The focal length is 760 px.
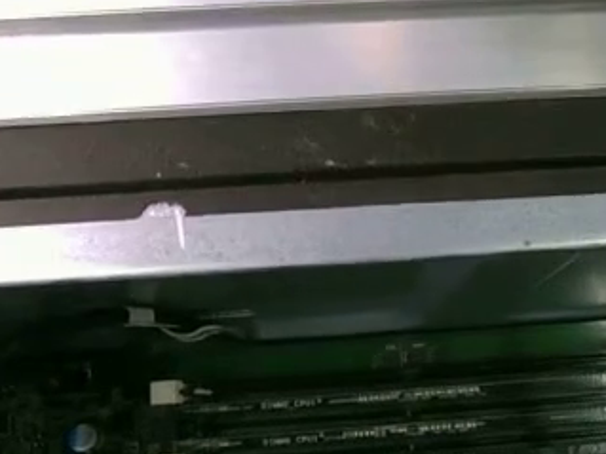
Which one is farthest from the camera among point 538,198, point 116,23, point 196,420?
point 116,23

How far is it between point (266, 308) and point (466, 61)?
0.13 metres

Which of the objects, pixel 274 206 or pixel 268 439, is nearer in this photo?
pixel 274 206

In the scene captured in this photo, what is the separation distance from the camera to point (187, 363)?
0.23 meters

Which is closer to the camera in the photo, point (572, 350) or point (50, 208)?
point (50, 208)

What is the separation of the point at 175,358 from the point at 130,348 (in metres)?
0.01

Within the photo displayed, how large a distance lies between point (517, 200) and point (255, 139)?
1.23 inches

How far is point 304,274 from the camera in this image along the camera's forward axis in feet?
0.30

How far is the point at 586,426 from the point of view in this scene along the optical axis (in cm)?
21.8

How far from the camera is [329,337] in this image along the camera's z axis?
0.736ft

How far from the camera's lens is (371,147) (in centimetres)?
8.7

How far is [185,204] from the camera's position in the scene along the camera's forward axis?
8.8 centimetres

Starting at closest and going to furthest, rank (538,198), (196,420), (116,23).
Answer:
(538,198) → (196,420) → (116,23)

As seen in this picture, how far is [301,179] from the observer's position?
0.289 ft

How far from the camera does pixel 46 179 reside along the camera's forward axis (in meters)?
0.09

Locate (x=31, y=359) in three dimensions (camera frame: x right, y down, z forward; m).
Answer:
(-0.079, 0.039, 0.230)

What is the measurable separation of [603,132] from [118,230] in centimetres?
5.7

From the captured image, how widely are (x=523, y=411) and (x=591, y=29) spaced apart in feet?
0.49

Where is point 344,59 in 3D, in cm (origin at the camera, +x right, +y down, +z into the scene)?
(1.6, -6.2, 28.1)

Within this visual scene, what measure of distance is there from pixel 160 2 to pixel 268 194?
22.2 cm

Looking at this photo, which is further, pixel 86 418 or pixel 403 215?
pixel 86 418

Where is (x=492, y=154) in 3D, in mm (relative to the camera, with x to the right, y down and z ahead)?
(22, -8, 87)

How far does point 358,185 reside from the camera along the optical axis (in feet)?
0.29
